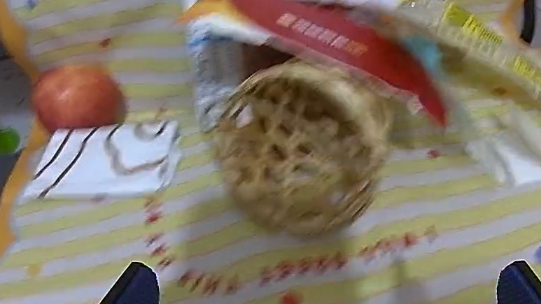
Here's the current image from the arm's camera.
With the gripper camera view in mind, would the woven wicker basket @ (x=301, y=137) be narrower than 4 cm?
No.
From the red packet @ (x=305, y=30) to the woven wicker basket @ (x=301, y=137): what is the 3D move in camera-relative left/right, up/down and forward/back? [centimeters] Positive means right and up and forward.
[-0.1, -6.0, -2.0]
